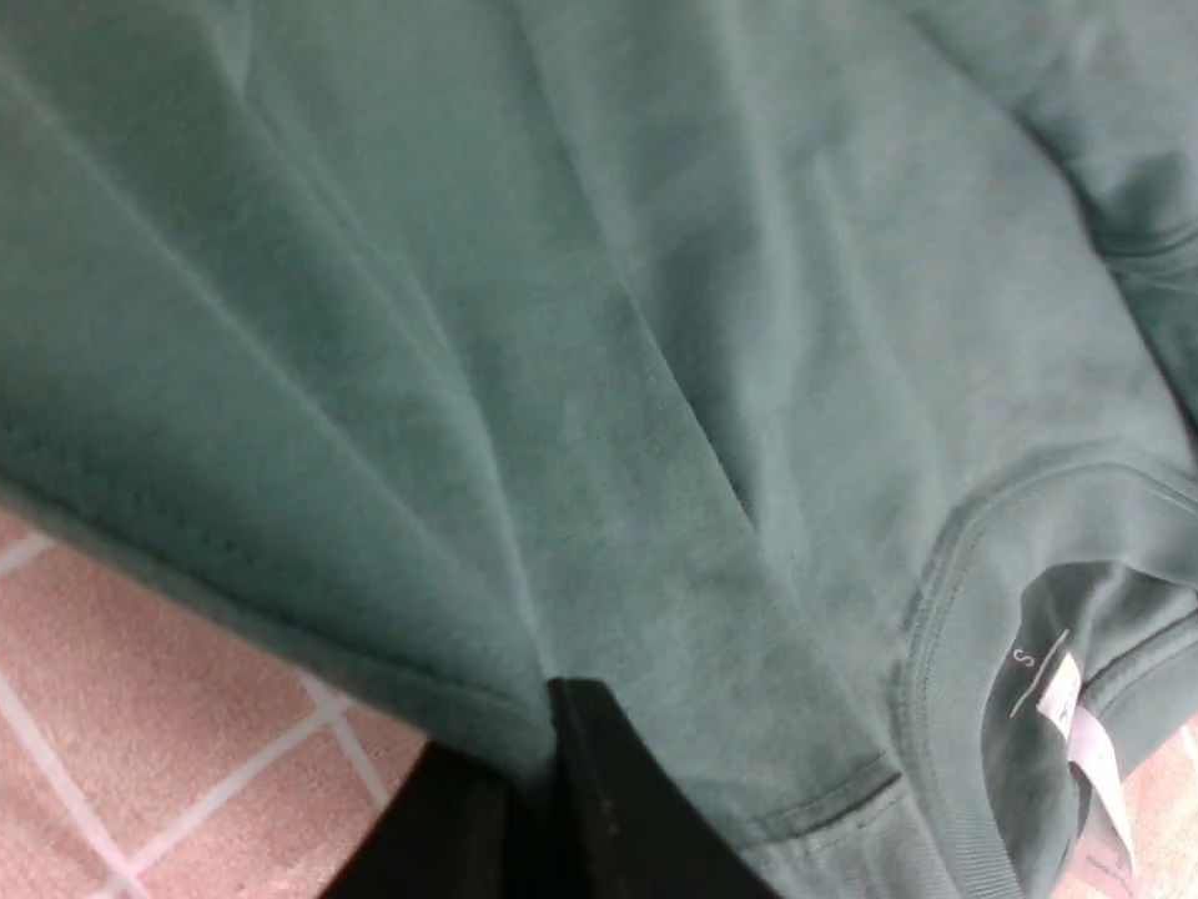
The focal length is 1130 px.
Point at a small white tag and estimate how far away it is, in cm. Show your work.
Pixel: (1057, 703)
Edge pixels: (1053, 723), (1068, 654)
Size in pixels = √((1068 − 1053)² + (723 − 654)²) = 71 px
True size ≈ 1.8 cm
Distance = focal length × true size ÷ size in pixels = 1130 × 1.8 ÷ 71 = 28.6 cm
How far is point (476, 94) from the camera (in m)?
0.206
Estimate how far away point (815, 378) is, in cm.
24.8
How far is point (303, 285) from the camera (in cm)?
18.6
